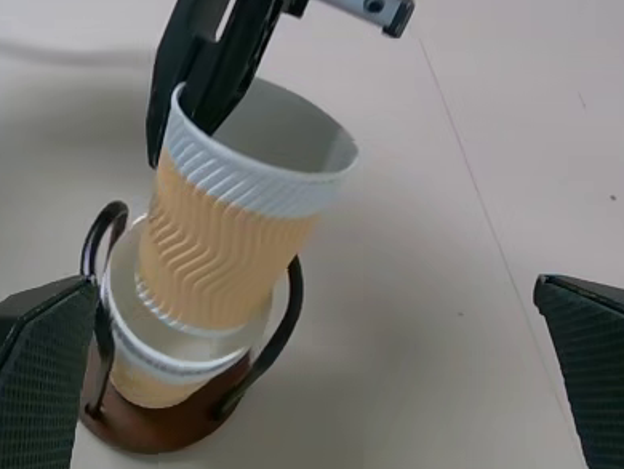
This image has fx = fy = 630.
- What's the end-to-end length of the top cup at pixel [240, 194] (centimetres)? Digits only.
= 9.8
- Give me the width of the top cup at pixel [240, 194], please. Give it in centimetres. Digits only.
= 5.6
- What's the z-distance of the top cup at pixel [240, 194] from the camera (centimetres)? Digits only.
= 19.8
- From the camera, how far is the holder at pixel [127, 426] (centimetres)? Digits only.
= 33.1
